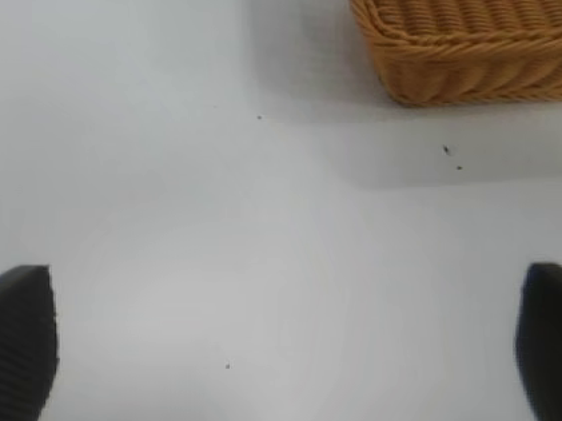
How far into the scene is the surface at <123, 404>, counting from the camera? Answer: roughly 14.2 inches
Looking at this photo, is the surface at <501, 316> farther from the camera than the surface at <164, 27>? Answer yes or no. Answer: no
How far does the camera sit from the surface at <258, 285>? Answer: roughly 15.8 inches
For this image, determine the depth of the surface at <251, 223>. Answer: roughly 16.7 inches
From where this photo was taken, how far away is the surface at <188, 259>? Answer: roughly 16.2 inches
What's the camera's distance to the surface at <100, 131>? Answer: roughly 18.5 inches
